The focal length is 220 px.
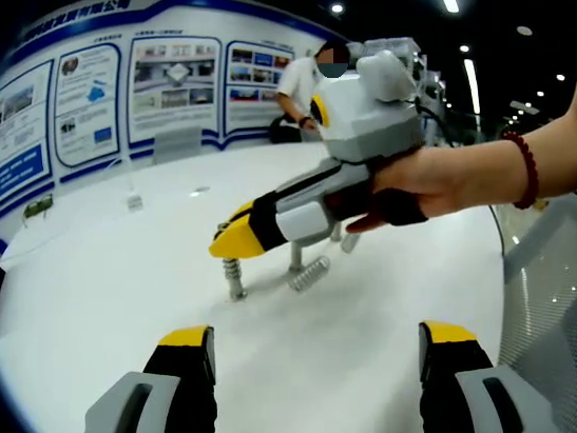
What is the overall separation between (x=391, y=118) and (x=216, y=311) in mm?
211

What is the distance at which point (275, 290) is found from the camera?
0.704ft

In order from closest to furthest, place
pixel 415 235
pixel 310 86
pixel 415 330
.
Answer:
pixel 415 330 < pixel 415 235 < pixel 310 86

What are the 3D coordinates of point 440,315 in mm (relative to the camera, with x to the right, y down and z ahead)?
(144, 96, 163)

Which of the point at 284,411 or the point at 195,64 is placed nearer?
the point at 284,411

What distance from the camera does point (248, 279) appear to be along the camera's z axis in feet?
0.752

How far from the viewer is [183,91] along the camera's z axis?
5.731 feet

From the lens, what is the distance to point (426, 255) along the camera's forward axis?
0.257m

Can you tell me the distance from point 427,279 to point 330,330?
13.5 centimetres

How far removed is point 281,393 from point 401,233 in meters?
0.286

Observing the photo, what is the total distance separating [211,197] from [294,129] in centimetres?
128.4

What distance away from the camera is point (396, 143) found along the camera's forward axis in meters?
0.132

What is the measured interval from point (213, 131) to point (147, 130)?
2.371 feet

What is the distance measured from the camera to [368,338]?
155 millimetres

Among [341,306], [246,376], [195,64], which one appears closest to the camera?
[246,376]

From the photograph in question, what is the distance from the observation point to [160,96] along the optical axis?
5.315ft

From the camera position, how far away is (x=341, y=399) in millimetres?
108

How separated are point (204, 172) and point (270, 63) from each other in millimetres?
2284

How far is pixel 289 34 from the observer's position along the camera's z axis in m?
2.179

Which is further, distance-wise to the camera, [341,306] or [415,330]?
[341,306]

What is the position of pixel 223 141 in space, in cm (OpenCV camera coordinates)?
(-72.4, -81.1, 227.6)

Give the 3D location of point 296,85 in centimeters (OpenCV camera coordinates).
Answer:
(3.8, -93.3, 140.3)

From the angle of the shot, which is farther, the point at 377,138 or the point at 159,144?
the point at 159,144
